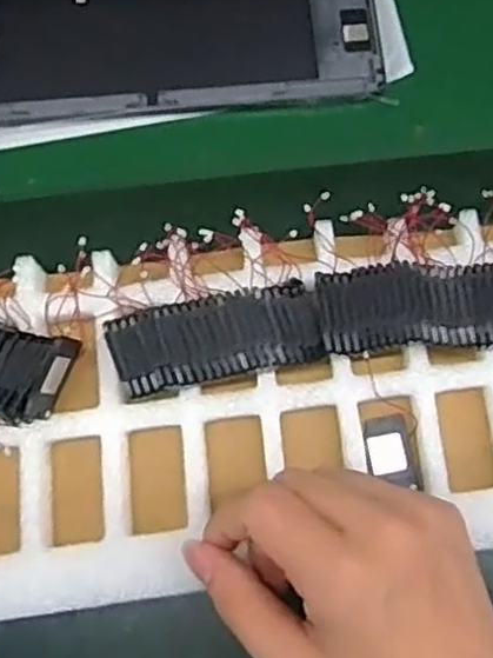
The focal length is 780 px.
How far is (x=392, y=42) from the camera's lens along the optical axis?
0.414 meters

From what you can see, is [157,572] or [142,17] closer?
[157,572]

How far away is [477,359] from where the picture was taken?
0.348 metres

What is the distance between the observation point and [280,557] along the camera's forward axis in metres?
0.286

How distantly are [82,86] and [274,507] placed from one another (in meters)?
0.258

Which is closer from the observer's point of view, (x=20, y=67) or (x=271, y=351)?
(x=271, y=351)

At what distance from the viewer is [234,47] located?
42.4 cm

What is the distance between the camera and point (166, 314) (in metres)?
0.342

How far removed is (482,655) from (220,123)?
27.6cm

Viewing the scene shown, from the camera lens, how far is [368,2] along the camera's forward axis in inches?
16.63

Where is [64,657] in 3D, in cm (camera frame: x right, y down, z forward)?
(-7.9, 14.2, 36.0)

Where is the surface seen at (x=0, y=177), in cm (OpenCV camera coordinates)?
(-12.9, -8.1, 41.6)

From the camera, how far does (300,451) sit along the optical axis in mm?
362

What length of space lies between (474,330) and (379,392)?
0.168 feet

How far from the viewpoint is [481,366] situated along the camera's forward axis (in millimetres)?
347

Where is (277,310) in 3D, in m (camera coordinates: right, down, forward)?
(0.014, -0.009, 0.335)

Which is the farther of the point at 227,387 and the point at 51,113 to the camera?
the point at 51,113

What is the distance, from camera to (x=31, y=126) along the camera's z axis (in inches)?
16.49

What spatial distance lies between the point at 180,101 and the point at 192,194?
54 mm

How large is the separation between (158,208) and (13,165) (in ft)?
0.268
